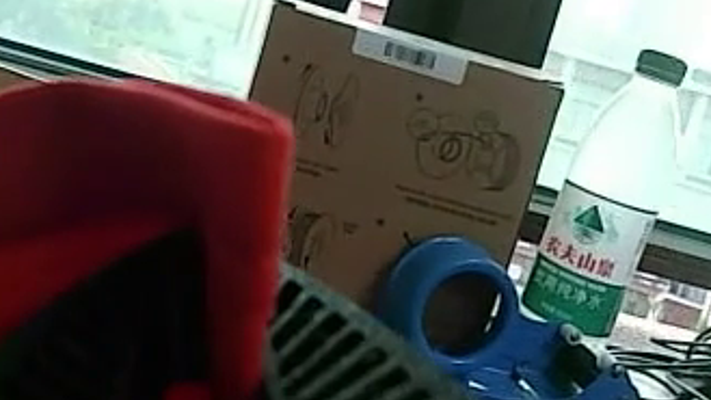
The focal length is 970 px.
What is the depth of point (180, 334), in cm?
12.2
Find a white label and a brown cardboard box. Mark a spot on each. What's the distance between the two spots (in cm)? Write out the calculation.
White label: pixel (426, 59), depth ≈ 56.1 cm
Brown cardboard box: pixel (422, 135), depth ≈ 56.5 cm
Offset in the image plane ≈ 4.4 cm
Depth offset = 56.5 - 56.1 = 0.4 cm
Straight-line distance = √(offset in the image plane² + depth offset²) = √(4.4² + 0.4²) = 4.4 cm
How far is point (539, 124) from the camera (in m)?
0.576
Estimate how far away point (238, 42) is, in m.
0.917
